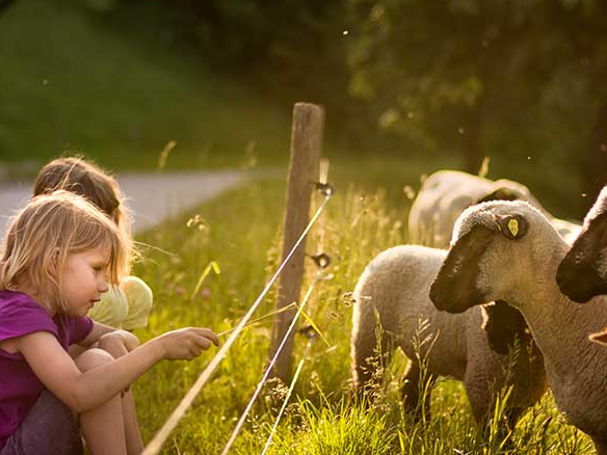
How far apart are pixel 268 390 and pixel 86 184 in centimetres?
143

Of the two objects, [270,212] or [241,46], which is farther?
[241,46]

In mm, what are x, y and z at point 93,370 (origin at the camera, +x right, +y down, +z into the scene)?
(-766, 520, 3043)

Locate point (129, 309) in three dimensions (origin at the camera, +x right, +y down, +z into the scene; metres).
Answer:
(-0.96, 0.45, 4.61)

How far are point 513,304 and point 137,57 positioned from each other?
39317 mm

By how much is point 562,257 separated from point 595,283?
295mm

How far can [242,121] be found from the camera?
1528 inches

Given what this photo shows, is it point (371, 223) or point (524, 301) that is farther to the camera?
point (371, 223)

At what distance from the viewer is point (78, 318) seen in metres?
3.57

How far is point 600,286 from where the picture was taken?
336cm

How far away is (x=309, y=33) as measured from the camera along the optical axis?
136ft

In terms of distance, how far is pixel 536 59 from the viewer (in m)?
15.9

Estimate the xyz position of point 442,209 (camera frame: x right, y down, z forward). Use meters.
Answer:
(1.25, -0.16, 7.59)

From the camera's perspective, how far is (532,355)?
3.95 meters

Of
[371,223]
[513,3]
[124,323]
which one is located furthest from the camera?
[513,3]

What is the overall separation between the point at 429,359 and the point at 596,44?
11725 mm

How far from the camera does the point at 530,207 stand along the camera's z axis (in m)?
3.69

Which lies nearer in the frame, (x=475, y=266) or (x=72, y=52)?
(x=475, y=266)

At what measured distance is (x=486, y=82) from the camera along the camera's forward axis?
1706cm

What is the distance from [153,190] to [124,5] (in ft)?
93.9

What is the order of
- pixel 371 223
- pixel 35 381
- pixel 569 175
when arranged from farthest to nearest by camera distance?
pixel 569 175 > pixel 371 223 > pixel 35 381

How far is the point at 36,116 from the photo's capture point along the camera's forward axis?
28.9m

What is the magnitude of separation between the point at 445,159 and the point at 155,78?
14216mm
